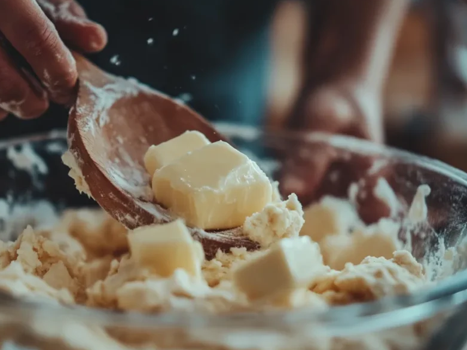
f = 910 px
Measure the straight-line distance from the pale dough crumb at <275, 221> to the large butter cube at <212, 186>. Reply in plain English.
Straight-line distance, the pale dough crumb at <275, 221> to the large butter cube at <212, 186>: 1.1 inches.

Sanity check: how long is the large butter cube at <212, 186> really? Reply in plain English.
Physically, the large butter cube at <212, 186> is about 1.8 inches in length.

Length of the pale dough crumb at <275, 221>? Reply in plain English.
Based on the photo, the length of the pale dough crumb at <275, 221> is estimated at 0.9 inches.

